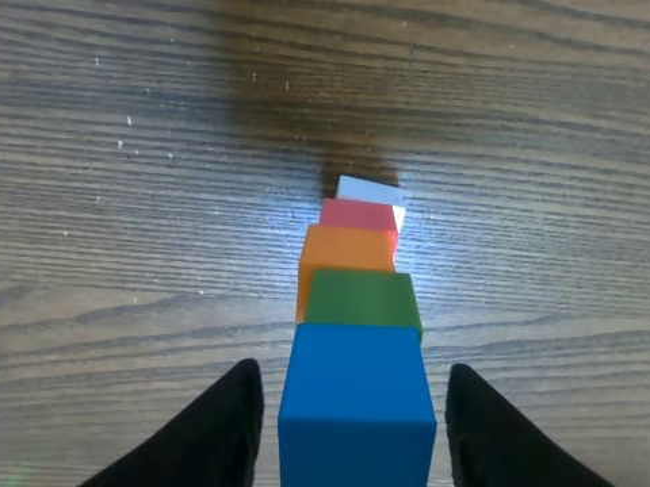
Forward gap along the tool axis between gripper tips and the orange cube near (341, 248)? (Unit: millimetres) 35 millimetres
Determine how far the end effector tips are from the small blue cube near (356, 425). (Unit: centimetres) 2.8 centimetres
